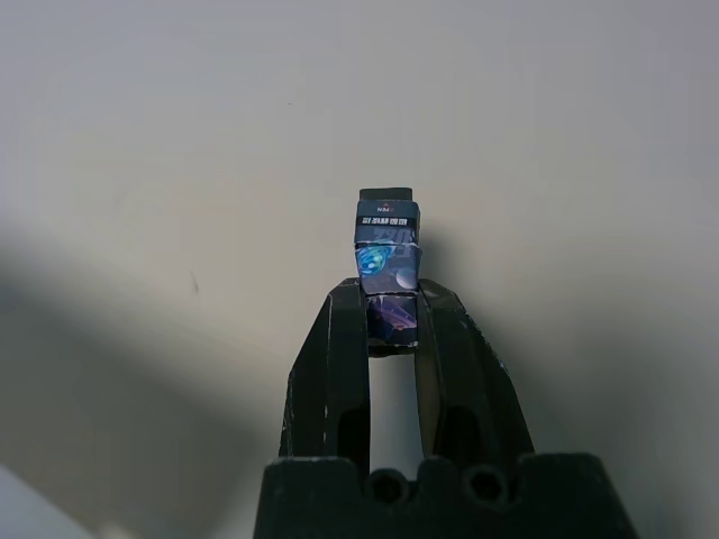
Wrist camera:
1. In this image, is point x=75, y=161 over 10 centimetres away from the camera? True or false?
True
2. Is point x=624, y=236 more distant from the camera than 22 centimetres? True or false?
False
3. From where this photo was taken, how far away is point x=625, y=115, in cm? Roughly is fine.
Roughly 18 centimetres
4. Which one is more in the foreground, point x=651, y=517 or point x=129, y=301?
Point x=651, y=517
5. Tell me the distance between the camera and point x=400, y=192. (in cm) Roughly is fine.
Roughly 13 centimetres
6. Say the depth of point x=675, y=481. (in cm) Roughly is fine.
Roughly 13 centimetres
